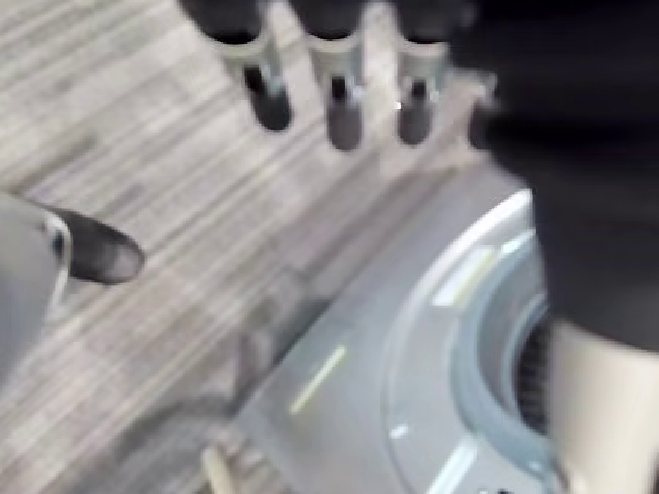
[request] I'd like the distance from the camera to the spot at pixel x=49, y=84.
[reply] About 56.1 centimeters.
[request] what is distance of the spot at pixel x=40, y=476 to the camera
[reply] About 55.7 centimeters.
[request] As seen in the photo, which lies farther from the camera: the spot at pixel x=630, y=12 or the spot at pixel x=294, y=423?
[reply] The spot at pixel x=294, y=423.
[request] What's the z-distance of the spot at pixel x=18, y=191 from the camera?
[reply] About 55.0 centimeters.
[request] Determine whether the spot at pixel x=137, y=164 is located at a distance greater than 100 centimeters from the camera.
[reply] No.
